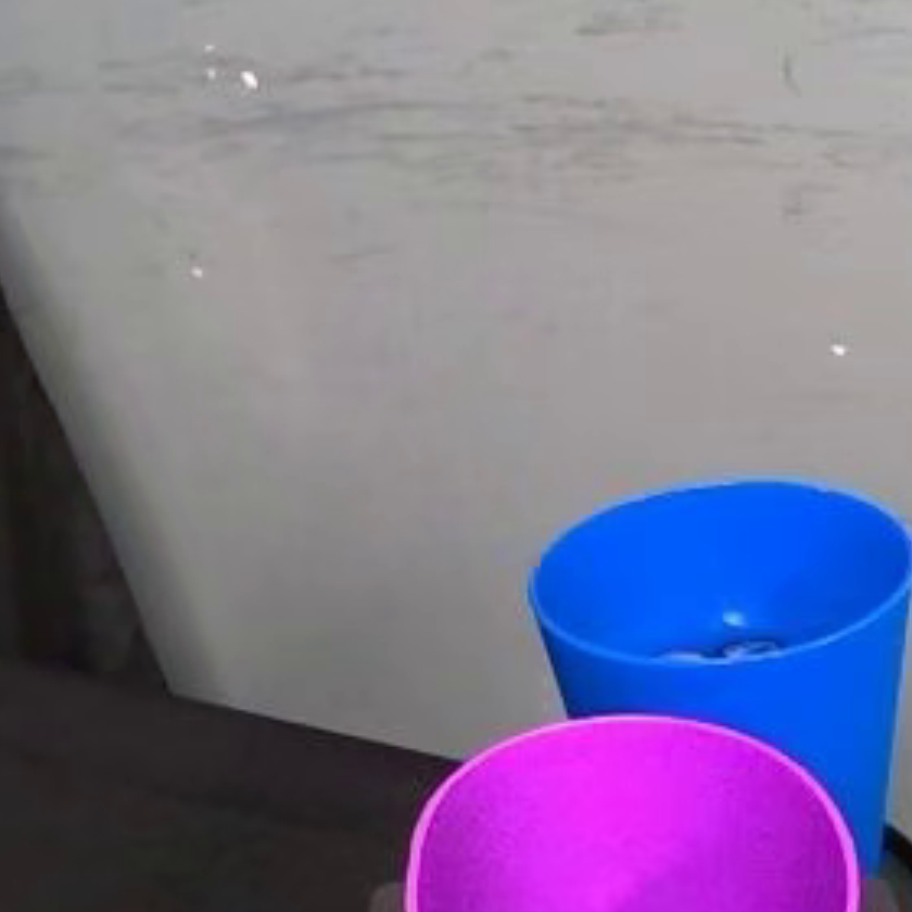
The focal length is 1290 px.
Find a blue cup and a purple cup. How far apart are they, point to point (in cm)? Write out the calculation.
Blue cup: at (731, 604), depth ≈ 24.5 cm
Purple cup: at (630, 890), depth ≈ 15.9 cm
Offset across the image ≈ 3.9 cm
Depth offset = 24.5 - 15.9 = 8.6 cm
Distance = sqrt(offset across the image^2 + depth offset^2) = sqrt(3.9^2 + 8.6^2) = 9.4 cm
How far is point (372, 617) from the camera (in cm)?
88.4
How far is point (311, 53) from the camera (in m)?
0.67
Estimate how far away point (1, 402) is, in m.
0.84
